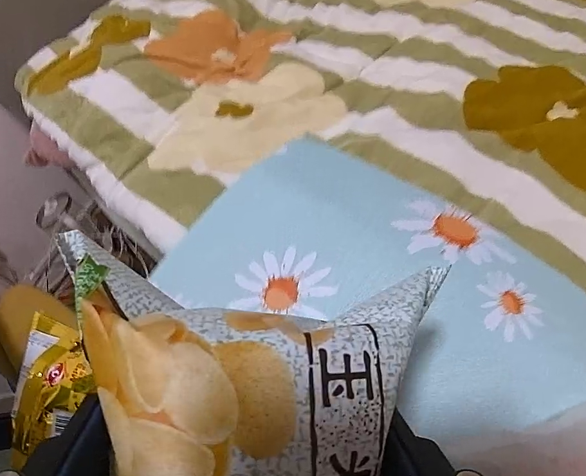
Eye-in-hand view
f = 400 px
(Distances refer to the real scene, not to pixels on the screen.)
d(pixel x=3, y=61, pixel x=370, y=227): 1017 mm.
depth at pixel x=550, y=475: 107 mm.
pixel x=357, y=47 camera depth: 555 mm.
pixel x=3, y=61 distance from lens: 721 mm.
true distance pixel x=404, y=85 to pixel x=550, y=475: 464 mm.
